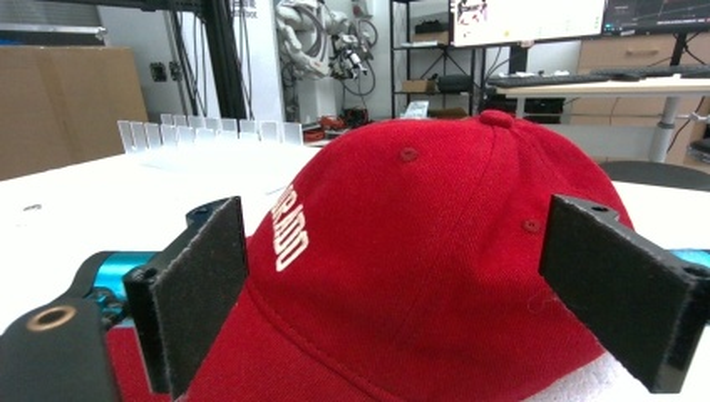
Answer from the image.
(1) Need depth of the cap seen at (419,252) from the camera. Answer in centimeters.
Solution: 13.2
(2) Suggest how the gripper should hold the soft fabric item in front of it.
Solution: Squeeze gently from both sides
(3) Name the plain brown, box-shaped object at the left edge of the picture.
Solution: A cardboard box
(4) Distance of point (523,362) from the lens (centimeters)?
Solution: 12.7
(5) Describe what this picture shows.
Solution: A red baseball cap with white lettering sits between two black gripper fingers over a white table, with a robot arm, shelves and monitors in the background.
